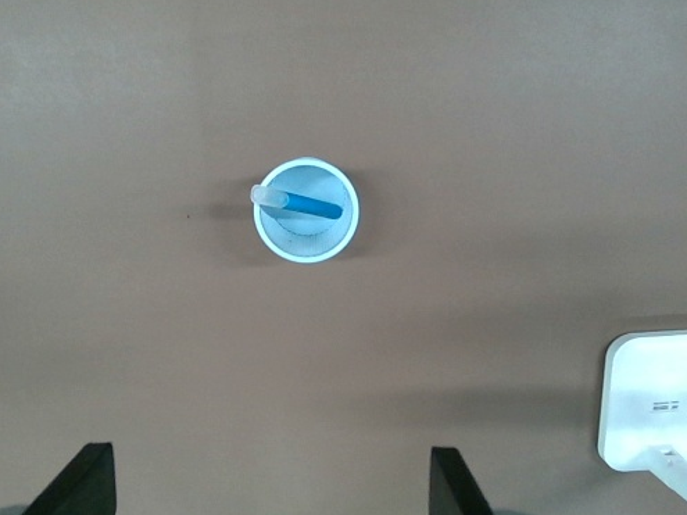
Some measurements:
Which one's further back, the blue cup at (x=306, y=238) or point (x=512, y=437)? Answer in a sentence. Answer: Point (x=512, y=437) is the more distant one.
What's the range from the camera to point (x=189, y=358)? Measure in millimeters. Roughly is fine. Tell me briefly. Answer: Close to 584 millimeters.
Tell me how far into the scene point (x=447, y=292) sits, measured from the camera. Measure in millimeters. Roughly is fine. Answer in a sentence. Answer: It's about 587 millimeters away.
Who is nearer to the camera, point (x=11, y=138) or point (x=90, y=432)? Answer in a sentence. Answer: I'd say point (x=11, y=138).
